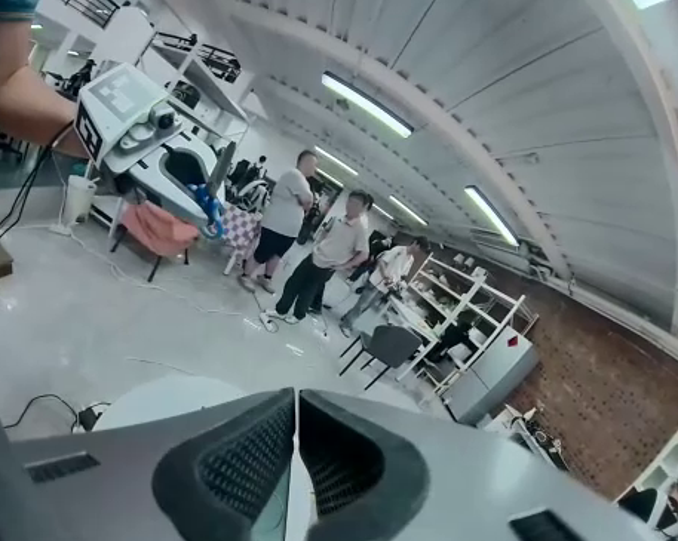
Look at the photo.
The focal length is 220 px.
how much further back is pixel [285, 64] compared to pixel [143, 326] 6.7 feet
